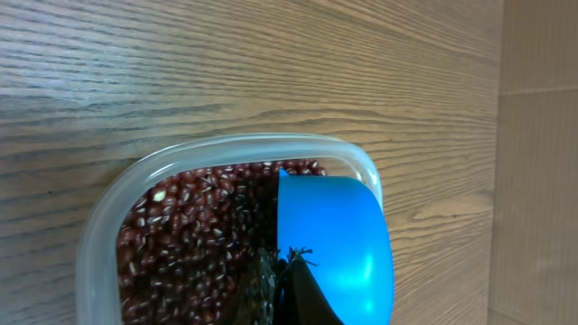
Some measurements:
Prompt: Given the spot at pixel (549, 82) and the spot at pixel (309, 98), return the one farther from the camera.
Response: I think the spot at pixel (549, 82).

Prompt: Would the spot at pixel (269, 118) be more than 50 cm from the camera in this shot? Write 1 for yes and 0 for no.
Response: 0

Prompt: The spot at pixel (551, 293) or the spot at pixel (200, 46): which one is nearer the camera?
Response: The spot at pixel (200, 46) is in front.

